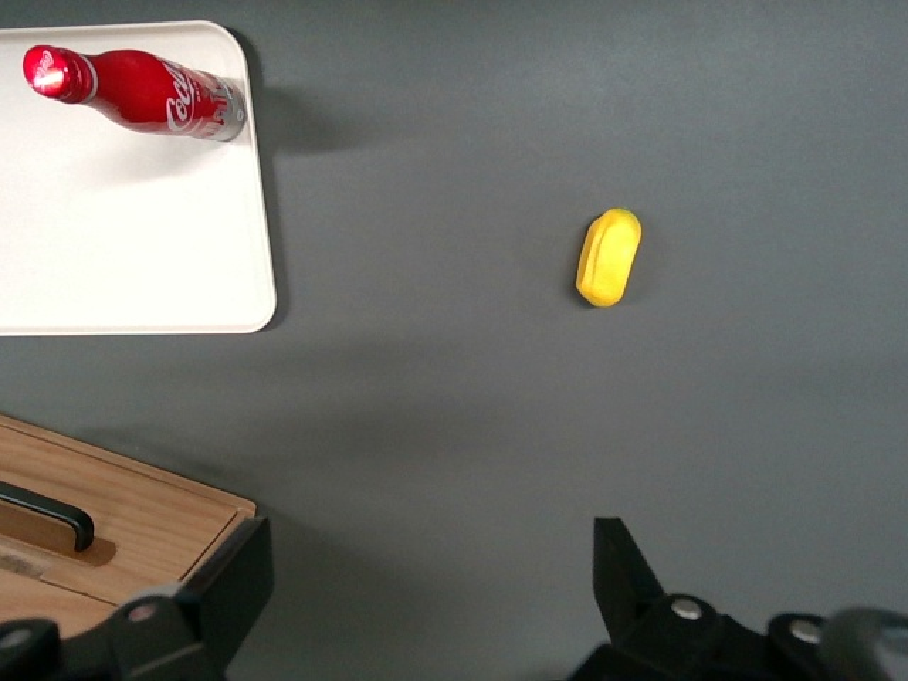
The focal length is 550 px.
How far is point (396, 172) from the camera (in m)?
0.479
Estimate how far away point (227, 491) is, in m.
0.585
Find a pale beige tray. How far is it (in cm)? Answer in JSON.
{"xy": [129, 241], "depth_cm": 51.0}
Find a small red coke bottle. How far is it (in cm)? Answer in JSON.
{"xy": [139, 92], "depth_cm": 34.9}
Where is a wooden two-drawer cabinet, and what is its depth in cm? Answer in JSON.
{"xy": [100, 527], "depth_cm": 48.3}
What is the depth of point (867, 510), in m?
0.550
